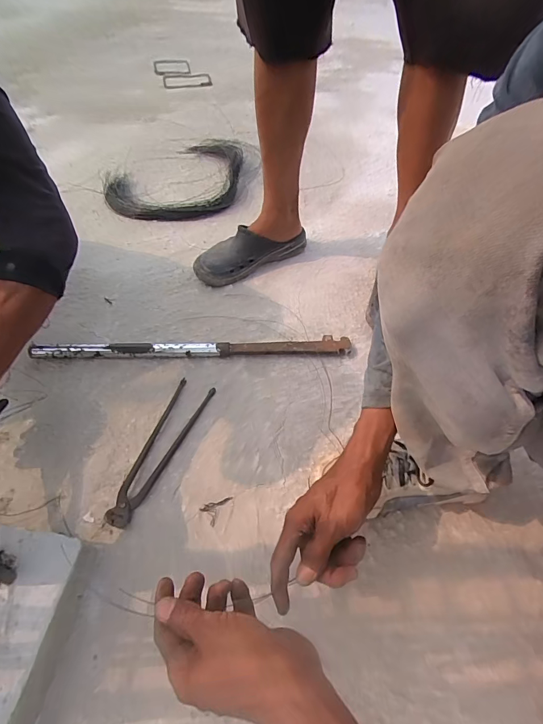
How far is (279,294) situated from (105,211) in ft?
1.961

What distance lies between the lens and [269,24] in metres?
0.547

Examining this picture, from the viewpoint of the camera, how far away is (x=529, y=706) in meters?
0.385

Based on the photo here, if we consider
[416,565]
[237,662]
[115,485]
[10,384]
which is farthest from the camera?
[10,384]

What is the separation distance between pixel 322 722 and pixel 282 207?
0.809 meters

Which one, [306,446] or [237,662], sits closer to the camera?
[237,662]

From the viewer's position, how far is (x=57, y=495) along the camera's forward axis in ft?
1.727

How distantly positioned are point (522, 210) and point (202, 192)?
42.61 inches

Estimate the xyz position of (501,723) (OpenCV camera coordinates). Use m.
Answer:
(0.233, 0.366, 0.377)

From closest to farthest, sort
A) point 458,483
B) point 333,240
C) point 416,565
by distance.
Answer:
point 458,483 < point 416,565 < point 333,240

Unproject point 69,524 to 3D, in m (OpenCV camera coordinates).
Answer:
(-0.271, 0.218, 0.499)

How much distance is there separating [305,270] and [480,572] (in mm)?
643

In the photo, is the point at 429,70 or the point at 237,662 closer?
the point at 237,662

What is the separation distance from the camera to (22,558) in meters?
0.415

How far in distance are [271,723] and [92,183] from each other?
124.9 centimetres

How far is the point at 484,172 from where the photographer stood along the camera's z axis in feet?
0.501

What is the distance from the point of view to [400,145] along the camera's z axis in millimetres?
607

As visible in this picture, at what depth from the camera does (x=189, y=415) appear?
0.606m

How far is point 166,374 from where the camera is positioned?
26.28 inches

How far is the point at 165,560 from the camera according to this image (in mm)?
473

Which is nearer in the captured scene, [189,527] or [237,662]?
[237,662]

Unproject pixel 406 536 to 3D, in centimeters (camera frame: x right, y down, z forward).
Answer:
(17.8, 23.0, 48.9)

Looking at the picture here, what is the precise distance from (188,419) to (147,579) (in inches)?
8.88
